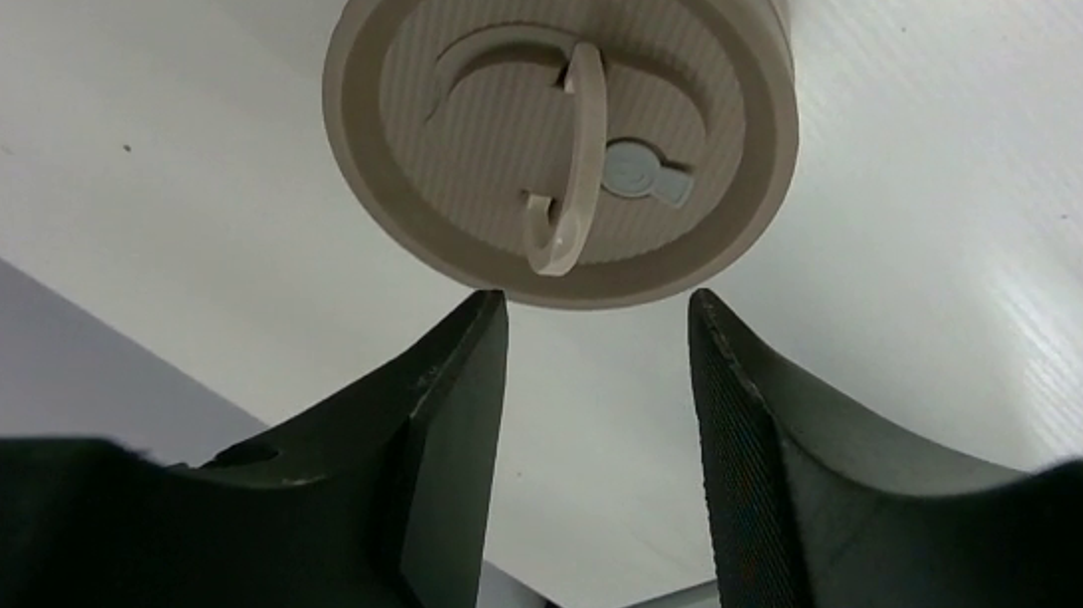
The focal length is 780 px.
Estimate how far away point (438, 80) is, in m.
0.186
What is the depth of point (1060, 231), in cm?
25.1
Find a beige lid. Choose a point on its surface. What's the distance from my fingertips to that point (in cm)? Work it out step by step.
Where the fingertips would meet: at (591, 310), depth ≈ 14.9 cm
Beige lid: at (561, 104), depth ≈ 18.0 cm
Forward = object depth - fingertip depth = 18.0 - 14.9 = 3.1 cm
Right of the fingertips ≈ -0.7 cm
Down from the fingertips ≈ -4.4 cm
Straight-line distance = √(forward² + right² + down²) = √(3.1² + (-0.7)² + (-4.4)²) = 5.4 cm
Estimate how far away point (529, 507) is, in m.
0.430
